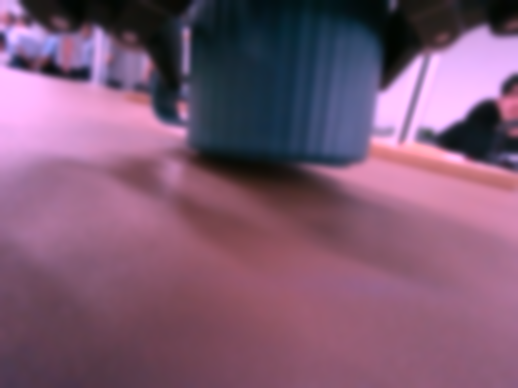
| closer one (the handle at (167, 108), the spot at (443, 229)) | the spot at (443, 229) |
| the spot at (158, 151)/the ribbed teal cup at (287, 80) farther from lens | the spot at (158, 151) |
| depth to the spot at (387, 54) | 13 centimeters |
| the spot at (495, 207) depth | 19 centimeters |
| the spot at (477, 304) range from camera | 7 centimeters |
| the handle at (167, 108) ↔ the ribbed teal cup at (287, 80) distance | 9 centimeters |
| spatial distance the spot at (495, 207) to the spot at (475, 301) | 16 centimeters |
